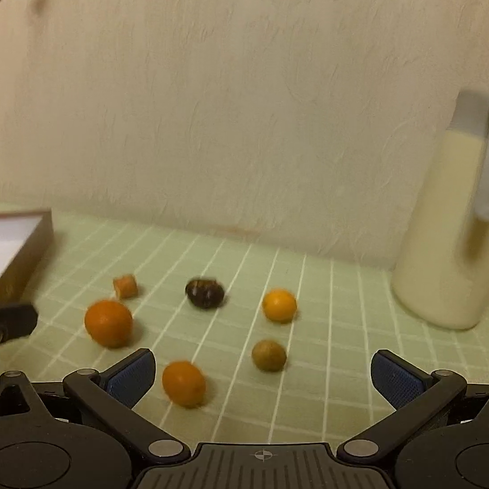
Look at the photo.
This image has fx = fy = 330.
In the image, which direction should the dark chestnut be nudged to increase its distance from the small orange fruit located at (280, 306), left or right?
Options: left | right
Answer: left
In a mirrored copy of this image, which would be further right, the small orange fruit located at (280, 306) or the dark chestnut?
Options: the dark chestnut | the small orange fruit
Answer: the dark chestnut
